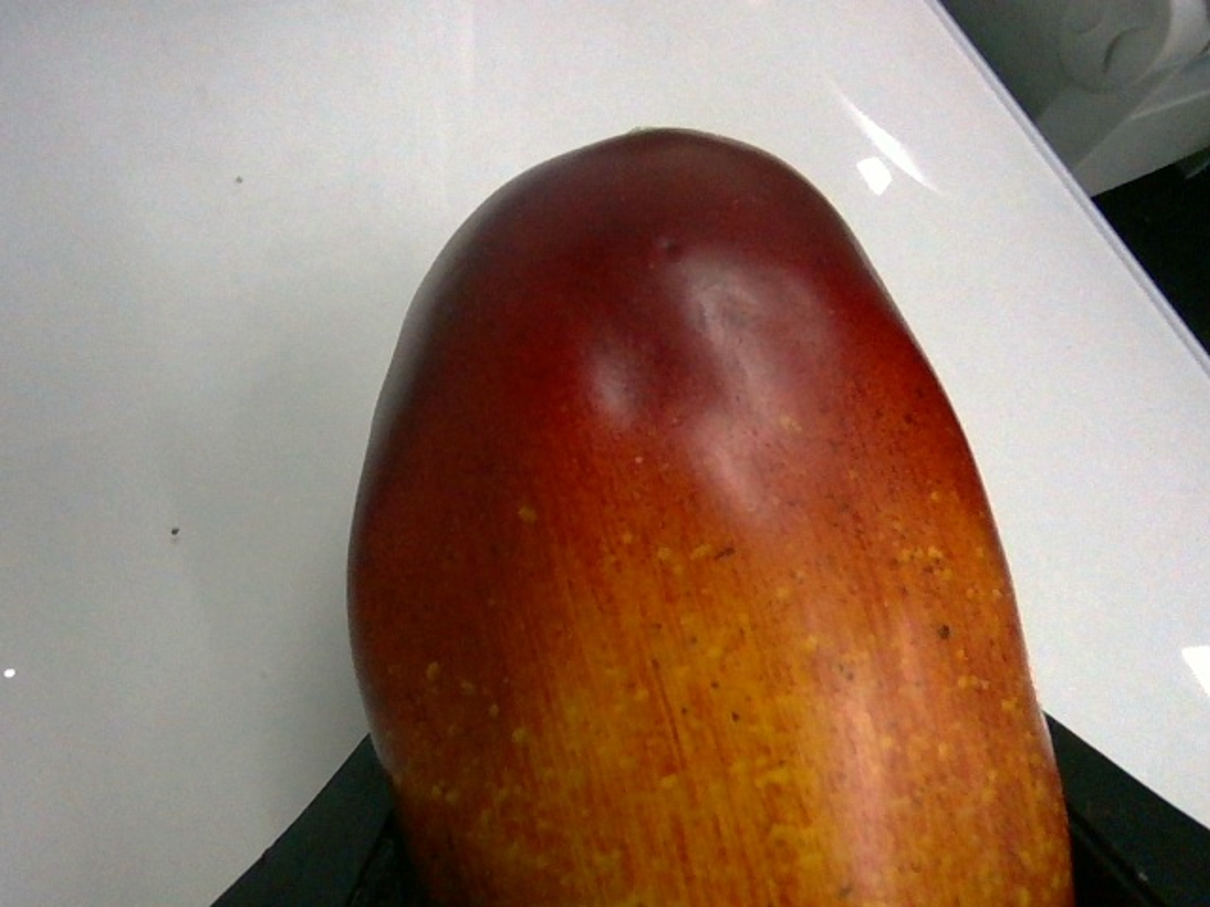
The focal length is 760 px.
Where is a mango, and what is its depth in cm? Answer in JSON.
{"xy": [702, 531], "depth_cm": 6.0}
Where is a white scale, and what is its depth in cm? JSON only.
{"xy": [171, 378], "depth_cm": 12.7}
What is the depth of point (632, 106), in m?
0.170
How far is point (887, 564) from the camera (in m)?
0.062
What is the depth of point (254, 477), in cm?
12.5
